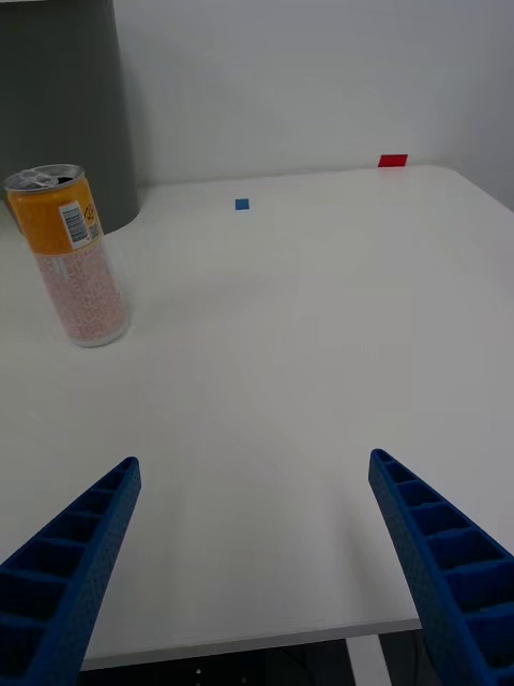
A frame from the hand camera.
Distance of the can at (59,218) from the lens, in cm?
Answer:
About 27.6 cm from the camera.
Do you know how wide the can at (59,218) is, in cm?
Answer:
Maybe 4.6 cm.
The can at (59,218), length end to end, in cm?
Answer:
I make the can at (59,218) about 13.8 cm.
